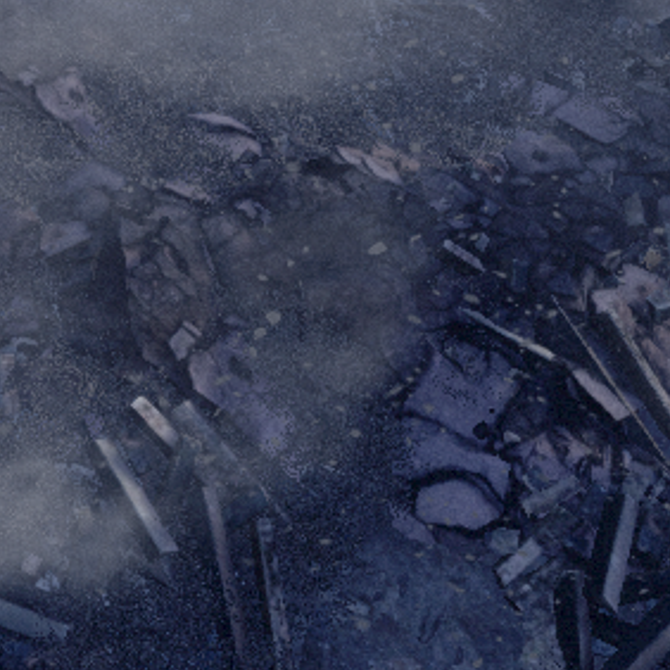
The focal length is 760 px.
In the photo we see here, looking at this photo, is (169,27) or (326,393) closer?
(326,393)

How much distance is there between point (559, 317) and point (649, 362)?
119 cm

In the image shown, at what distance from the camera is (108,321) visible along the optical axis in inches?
282

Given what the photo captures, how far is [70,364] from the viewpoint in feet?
22.5

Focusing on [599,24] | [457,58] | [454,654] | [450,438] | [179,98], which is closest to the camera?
[454,654]

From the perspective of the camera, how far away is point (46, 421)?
6.77 metres

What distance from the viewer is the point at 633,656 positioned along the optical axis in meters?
6.95

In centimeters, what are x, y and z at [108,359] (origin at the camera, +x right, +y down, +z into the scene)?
(-220, 24, 707)

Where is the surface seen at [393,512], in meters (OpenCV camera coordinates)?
(0.46, 1.62, 7.43)

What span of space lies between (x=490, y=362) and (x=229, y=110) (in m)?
4.64

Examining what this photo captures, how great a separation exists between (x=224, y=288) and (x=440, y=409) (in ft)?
8.21

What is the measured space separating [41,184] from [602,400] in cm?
641

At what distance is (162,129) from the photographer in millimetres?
8924

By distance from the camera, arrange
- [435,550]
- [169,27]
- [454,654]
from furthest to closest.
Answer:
[169,27] → [435,550] → [454,654]

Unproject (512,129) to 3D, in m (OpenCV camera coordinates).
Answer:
(2.38, -2.94, 11.37)

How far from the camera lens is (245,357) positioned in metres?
7.41

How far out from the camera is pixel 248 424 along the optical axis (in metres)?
7.10

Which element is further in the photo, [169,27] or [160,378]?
[169,27]

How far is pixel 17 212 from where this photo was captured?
7.75 metres

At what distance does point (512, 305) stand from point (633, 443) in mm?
1799

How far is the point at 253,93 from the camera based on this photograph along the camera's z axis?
10.0 metres

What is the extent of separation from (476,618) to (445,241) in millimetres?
3957

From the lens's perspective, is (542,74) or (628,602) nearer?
(628,602)
